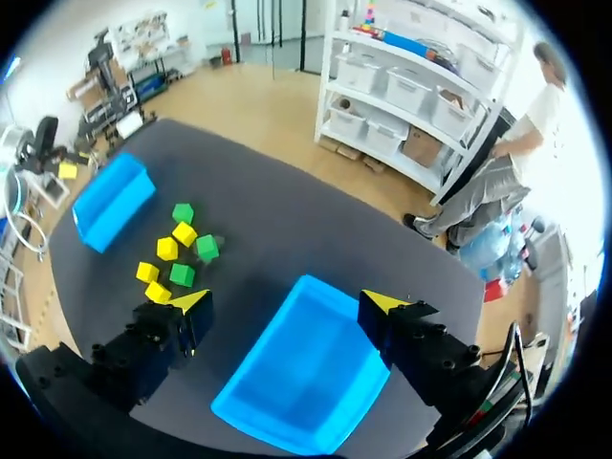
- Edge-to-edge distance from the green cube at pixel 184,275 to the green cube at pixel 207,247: 0.9 in
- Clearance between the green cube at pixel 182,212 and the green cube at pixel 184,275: 3.4 in
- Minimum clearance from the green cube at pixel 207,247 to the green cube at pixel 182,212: 2.1 in
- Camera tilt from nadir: 29°
